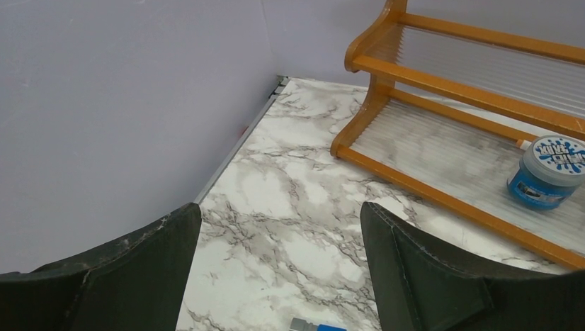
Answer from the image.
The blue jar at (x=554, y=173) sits 33.4 centimetres from the camera.
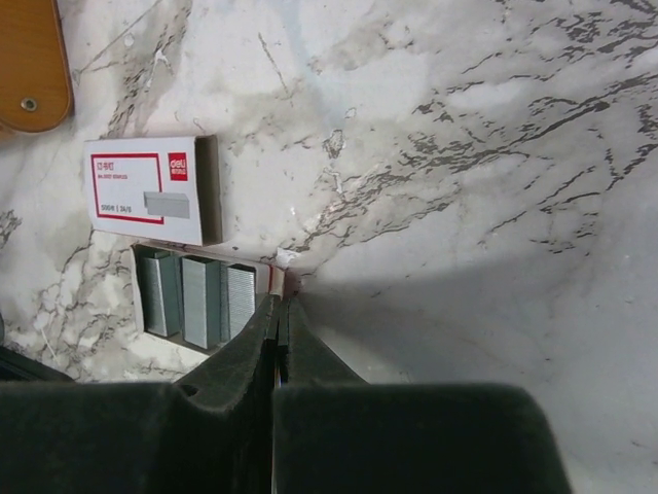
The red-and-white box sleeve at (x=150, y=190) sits 16.7 centimetres from the camera.
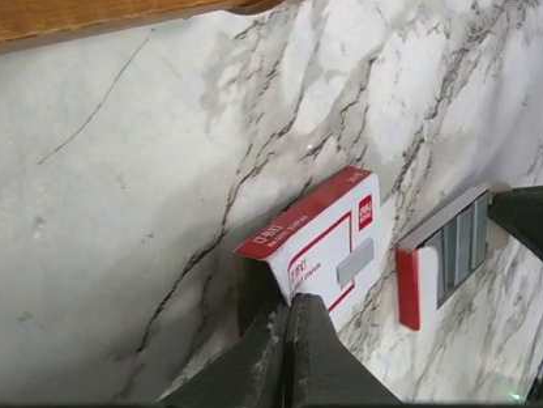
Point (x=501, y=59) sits 28.9 centimetres from the camera.
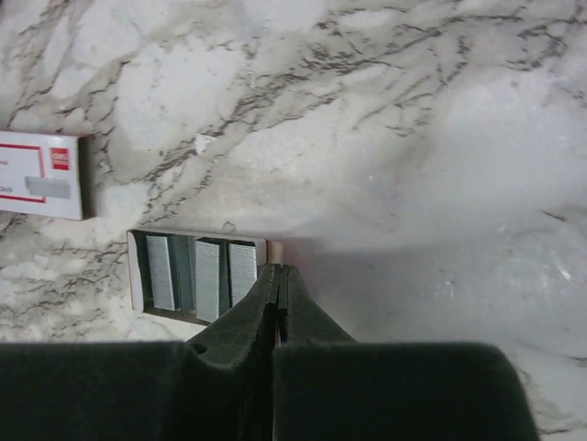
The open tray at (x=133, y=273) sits 18.0 centimetres from the camera.
